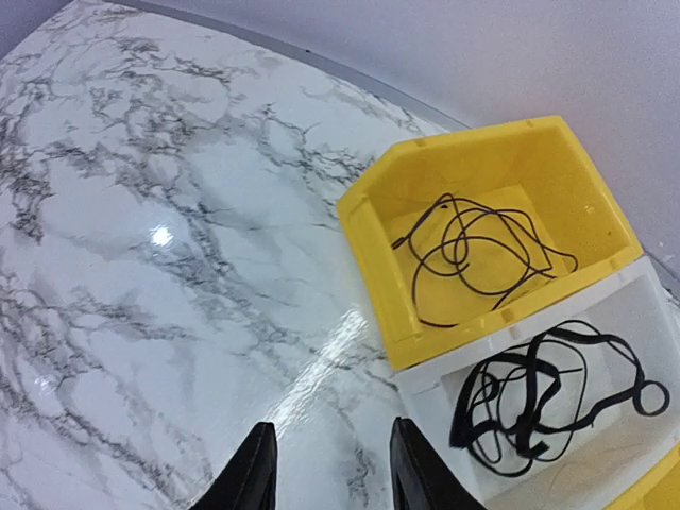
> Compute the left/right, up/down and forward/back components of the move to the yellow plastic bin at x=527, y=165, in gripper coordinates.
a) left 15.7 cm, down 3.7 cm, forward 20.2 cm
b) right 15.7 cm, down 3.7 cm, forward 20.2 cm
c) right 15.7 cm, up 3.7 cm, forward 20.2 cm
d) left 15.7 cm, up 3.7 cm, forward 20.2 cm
c) right 15.7 cm, up 3.7 cm, forward 20.2 cm
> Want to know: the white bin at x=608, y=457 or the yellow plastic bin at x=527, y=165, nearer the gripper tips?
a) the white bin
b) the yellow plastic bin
a) the white bin
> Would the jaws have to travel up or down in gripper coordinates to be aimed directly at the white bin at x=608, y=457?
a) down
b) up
a) down
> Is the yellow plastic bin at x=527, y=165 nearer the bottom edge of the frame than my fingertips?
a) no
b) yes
a) no
